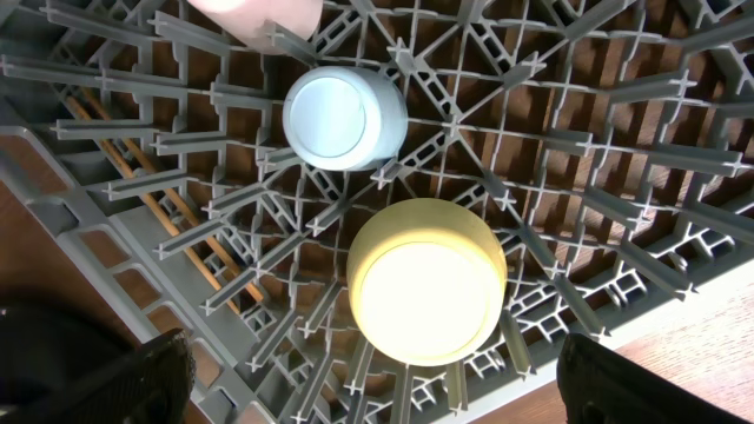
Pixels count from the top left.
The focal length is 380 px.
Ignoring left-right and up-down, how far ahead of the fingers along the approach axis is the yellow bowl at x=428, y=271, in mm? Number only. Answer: 130
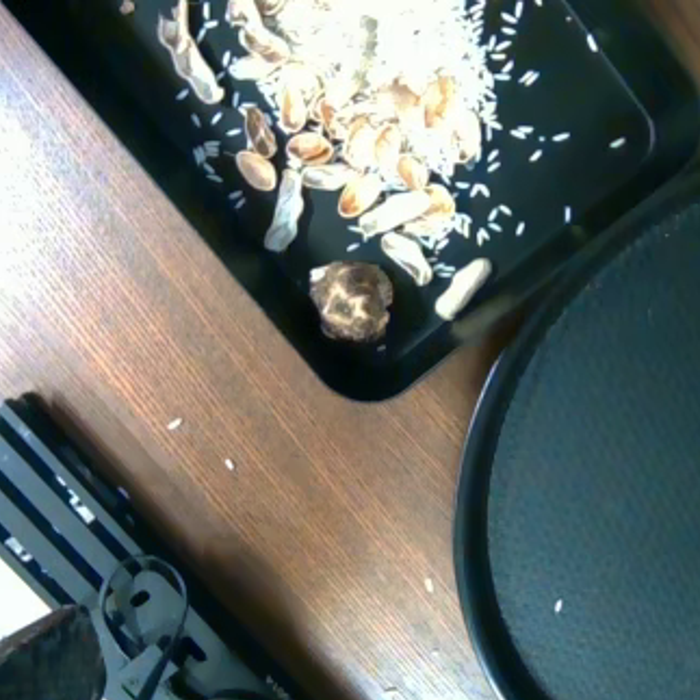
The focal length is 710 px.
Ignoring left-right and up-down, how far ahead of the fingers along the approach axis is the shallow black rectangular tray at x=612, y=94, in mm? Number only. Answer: 257
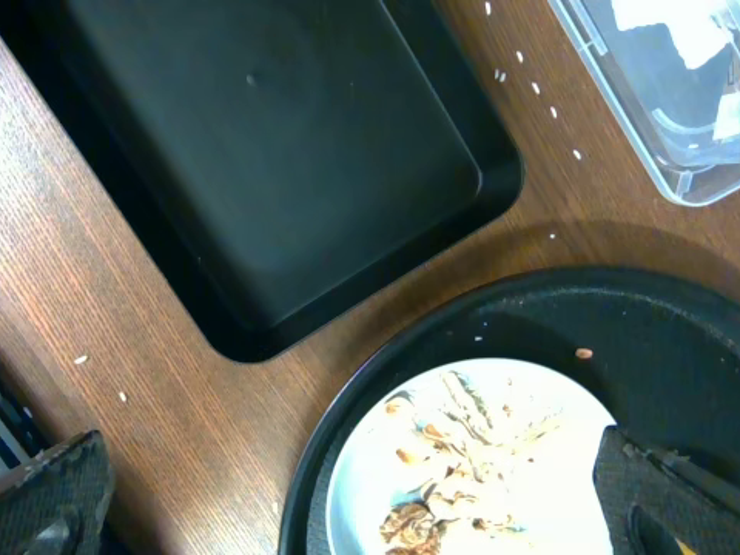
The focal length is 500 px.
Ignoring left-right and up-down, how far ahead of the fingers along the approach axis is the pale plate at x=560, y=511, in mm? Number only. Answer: 147
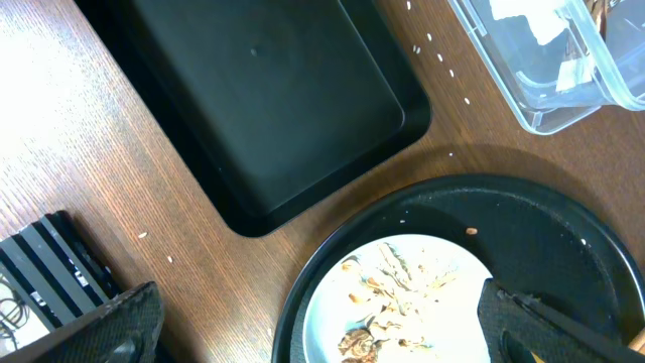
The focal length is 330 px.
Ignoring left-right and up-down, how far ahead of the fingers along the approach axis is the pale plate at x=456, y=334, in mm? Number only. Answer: 147
